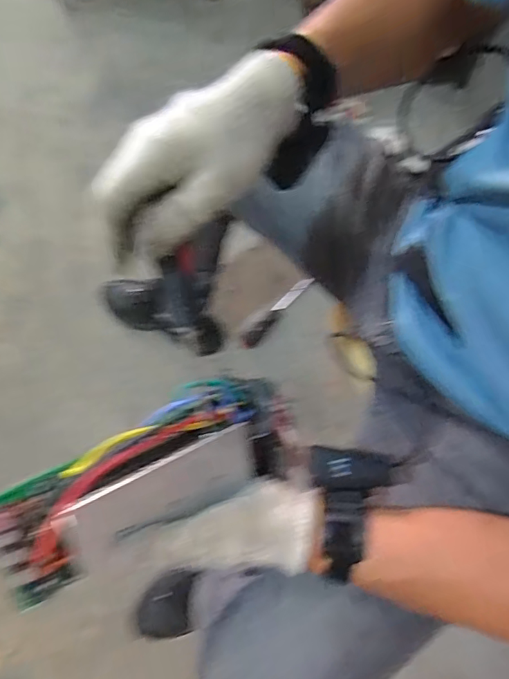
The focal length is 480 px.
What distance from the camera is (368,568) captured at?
14.16 inches

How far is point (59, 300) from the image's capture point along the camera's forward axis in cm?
102.8

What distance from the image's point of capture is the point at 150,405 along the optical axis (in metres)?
0.98

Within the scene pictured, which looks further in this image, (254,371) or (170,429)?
(254,371)

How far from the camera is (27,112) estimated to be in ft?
3.64

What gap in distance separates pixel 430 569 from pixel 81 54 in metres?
1.23

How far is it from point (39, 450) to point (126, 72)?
0.88 metres

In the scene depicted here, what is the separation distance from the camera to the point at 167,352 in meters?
0.99

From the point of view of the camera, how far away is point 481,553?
0.34m

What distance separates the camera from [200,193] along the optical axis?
1.008ft

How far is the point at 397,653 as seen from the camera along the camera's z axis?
1.248ft

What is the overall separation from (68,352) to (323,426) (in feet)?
1.77

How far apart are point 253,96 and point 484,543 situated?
0.35 m

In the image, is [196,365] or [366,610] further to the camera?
[196,365]

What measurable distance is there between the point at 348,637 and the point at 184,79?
121.1cm

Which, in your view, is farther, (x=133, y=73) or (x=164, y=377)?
(x=133, y=73)

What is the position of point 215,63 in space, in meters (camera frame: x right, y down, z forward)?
(-0.097, -0.687, 1.189)

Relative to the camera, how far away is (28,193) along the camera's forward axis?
1.06 metres

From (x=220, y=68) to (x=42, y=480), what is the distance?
1.16m

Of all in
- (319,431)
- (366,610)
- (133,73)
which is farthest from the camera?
(133,73)

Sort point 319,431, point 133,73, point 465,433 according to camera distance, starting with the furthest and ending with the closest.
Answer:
point 133,73 → point 319,431 → point 465,433

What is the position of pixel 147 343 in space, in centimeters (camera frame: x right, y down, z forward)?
(-22.1, 0.8, 98.7)

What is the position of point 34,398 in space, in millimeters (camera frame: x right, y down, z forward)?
(-439, 118, 951)
